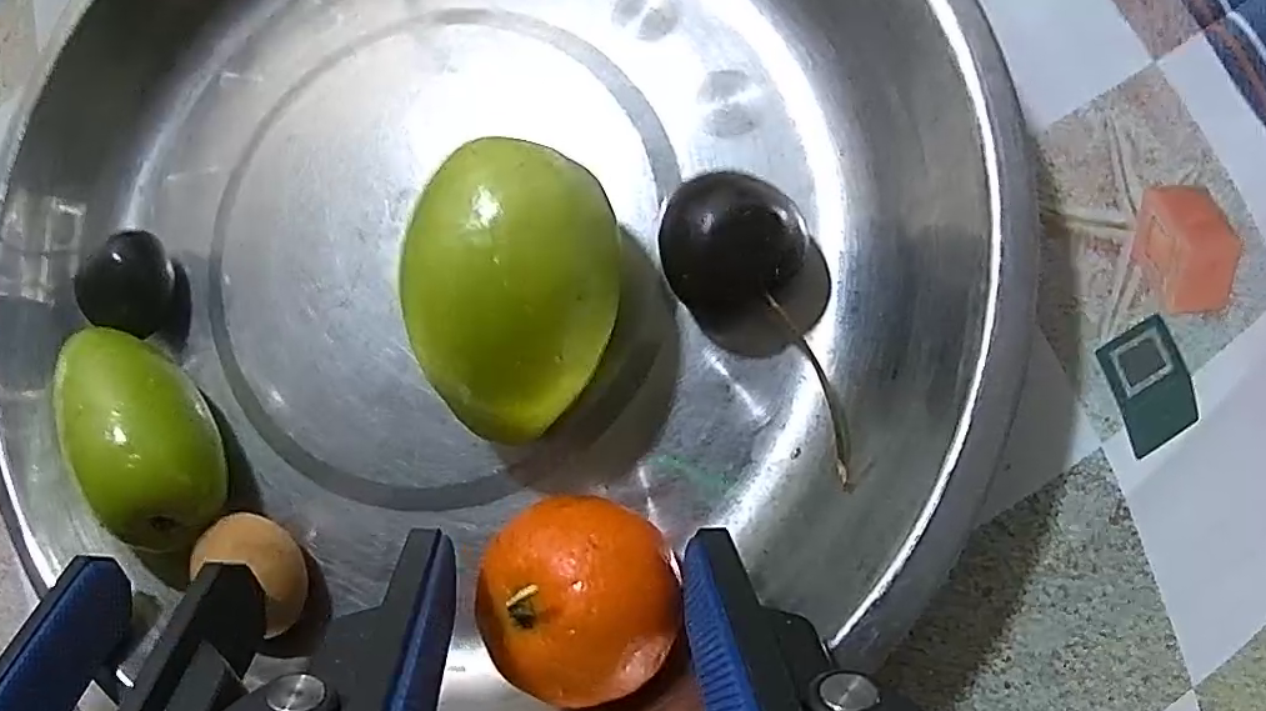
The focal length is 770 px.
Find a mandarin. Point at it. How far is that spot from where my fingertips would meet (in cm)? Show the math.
Where the fingertips would meet: at (568, 564), depth ≈ 12.9 cm
Mandarin: at (576, 600), depth ≈ 10.3 cm
Ahead = object depth - fingertip depth = 10.3 - 12.9 = -2.6 cm
Right of the fingertips ≈ 0.1 cm
Down from the fingertips ≈ -0.2 cm
Total distance = √(ahead² + right² + down²) = √((-2.6)² + 0.1² + (-0.2)²) = 2.6 cm
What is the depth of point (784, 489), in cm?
13.8
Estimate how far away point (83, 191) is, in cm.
17.3
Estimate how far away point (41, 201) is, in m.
0.17
